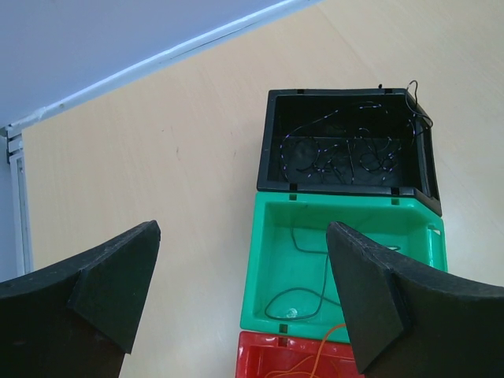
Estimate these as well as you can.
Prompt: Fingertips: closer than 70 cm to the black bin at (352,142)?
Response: yes

